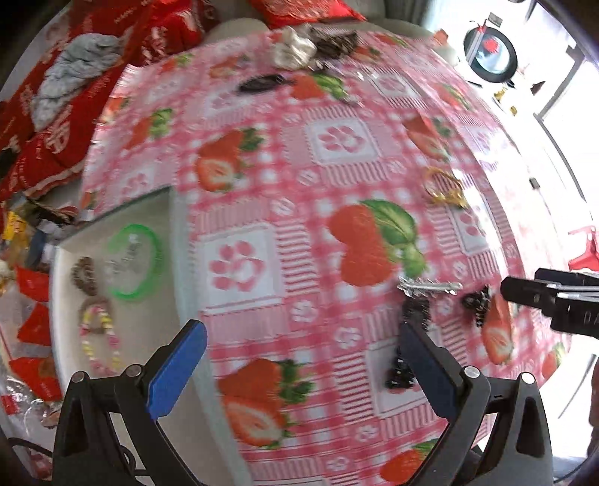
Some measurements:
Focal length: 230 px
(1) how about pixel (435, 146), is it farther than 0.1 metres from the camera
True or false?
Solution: true
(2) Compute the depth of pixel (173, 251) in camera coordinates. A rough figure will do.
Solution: 0.16 metres
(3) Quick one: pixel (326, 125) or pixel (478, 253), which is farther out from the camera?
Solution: pixel (326, 125)
